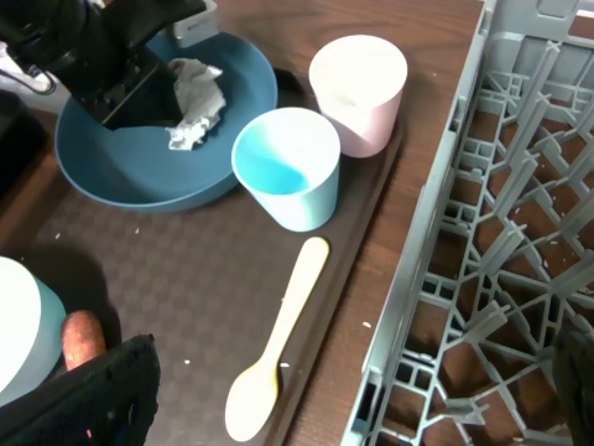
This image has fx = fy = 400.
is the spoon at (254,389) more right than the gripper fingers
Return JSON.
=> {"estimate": false}
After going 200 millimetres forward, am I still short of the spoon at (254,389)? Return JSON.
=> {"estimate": false}
